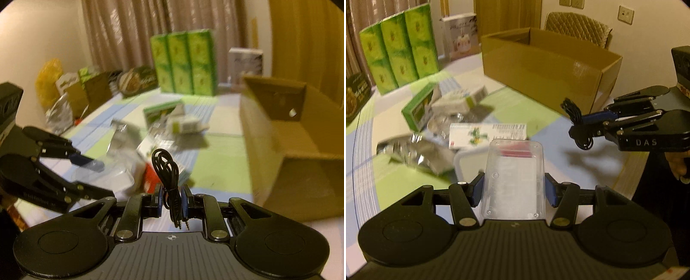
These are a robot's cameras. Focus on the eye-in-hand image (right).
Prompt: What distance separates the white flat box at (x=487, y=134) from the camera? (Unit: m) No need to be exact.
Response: Looks like 0.25 m.

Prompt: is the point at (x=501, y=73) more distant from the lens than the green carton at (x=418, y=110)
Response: yes

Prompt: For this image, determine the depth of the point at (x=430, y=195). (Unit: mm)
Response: Maybe 77 mm.

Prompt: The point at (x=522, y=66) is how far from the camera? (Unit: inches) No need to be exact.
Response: I'd say 13 in.

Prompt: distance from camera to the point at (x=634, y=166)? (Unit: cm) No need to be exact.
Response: Maybe 25 cm.

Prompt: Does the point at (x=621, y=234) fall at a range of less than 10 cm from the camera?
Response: yes

